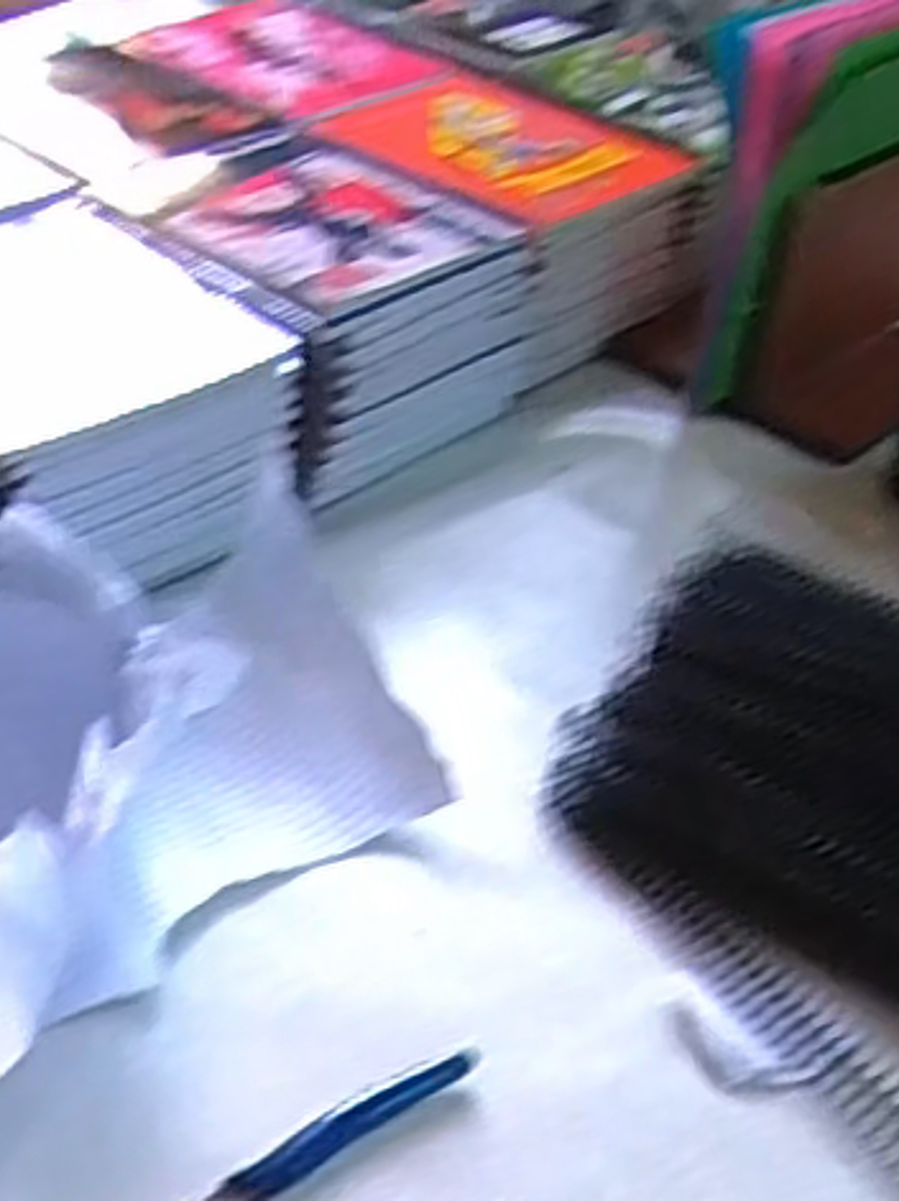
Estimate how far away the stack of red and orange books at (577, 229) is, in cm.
93.1
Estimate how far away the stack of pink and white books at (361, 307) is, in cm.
82.3
